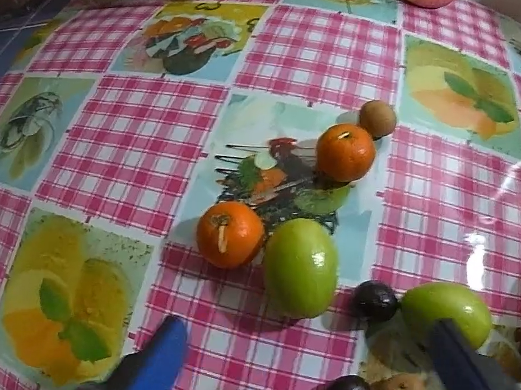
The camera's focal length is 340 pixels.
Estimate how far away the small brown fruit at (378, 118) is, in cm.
23.0
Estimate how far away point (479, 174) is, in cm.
22.8
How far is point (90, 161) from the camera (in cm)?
21.3
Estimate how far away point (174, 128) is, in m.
0.226
